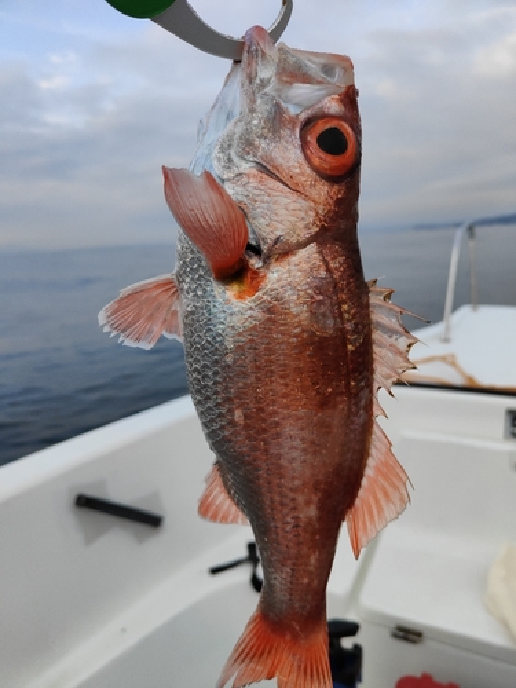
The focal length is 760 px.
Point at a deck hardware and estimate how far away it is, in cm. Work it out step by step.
Location: (119, 509)
Opposite edges: (76, 498), (161, 520)
Size in the image = √((161 - 76)² + (520 - 498)²) = 88 px
Physical size ≈ 14.0 cm
Depth = focal length · physical size / size in the image = 760 · 14.0 / 88 = 120.9 cm
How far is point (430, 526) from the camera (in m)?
1.523
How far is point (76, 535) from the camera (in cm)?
114.4
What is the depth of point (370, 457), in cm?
58.7
